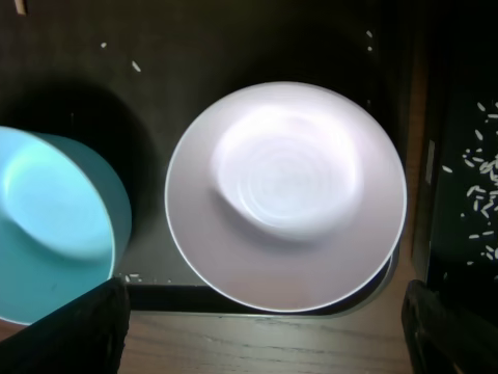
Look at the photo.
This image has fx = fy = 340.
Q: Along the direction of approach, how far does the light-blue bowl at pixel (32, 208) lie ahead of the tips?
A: 131 millimetres
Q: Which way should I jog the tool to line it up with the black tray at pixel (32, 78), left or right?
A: left
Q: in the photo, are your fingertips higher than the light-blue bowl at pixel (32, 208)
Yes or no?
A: no
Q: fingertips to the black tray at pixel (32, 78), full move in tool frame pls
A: left 144 millimetres, then up 45 millimetres, then forward 145 millimetres
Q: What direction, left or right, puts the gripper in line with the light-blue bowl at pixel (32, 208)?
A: left
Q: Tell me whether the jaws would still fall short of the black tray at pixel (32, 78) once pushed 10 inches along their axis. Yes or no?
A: no
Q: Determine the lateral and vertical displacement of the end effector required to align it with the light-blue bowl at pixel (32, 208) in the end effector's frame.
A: left 160 millimetres, then down 39 millimetres
